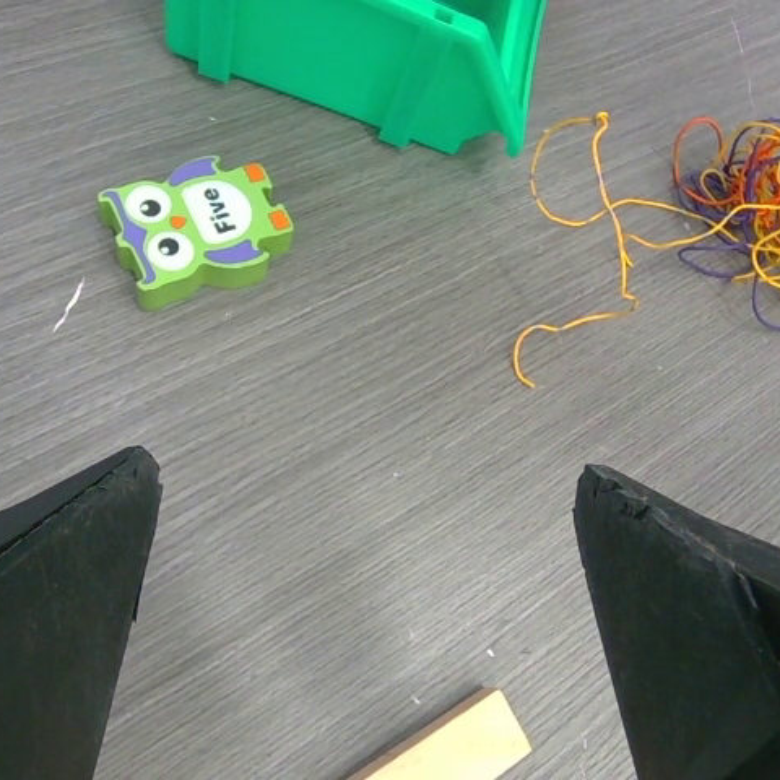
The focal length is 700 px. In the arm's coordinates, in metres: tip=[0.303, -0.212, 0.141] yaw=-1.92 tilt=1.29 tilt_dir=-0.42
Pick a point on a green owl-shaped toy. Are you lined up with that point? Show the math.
Green owl-shaped toy: pixel (200, 228)
Where the gripper would land if lowered vertically: (292, 571)
Offset right in the picture ≈ -0.047 m
Offset up in the picture ≈ 0.131 m
Picture right, in the arm's axes = (cos(yaw), sin(yaw)) = (cos(-1.92), sin(-1.92)) = (-0.342, -0.940)
Picture up, in the arm's axes = (-sin(yaw), cos(yaw)) = (0.940, -0.342)
Move = offset right × picture right + offset up × picture up = -0.047 × (-0.342, -0.940) + 0.131 × (0.940, -0.342) = (0.139, -0.001) m
New position = tip + move = (0.303, -0.212) + (0.139, -0.001) = (0.442, -0.213) m
Length of the move = √(0.139² + (-0.001)²) = 0.139 m
Lined up (within 0.02 m)? 0.139 ≥ 0.02, so no
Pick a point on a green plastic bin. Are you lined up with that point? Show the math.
Green plastic bin: pixel (416, 65)
Where the gripper would land if lowered vertically: (292, 571)
Offset right in the picture ≈ 0.036 m
Offset up in the picture ≈ 0.202 m
Picture right, in the arm's axes = (cos(yaw), sin(yaw)) = (cos(-1.92), sin(-1.92)) = (-0.342, -0.940)
Picture up, in the arm's axes = (-sin(yaw), cos(yaw)) = (0.940, -0.342)
Move = offset right × picture right + offset up × picture up = 0.036 × (-0.342, -0.940) + 0.202 × (0.940, -0.342) = (0.178, -0.103) m
New position = tip + move = (0.303, -0.212) + (0.178, -0.103) = (0.481, -0.315) m
Length of the move = √(0.178² + (-0.103)²) = 0.206 m
Lined up (within 0.02 m)? 0.206 ≥ 0.02, so no
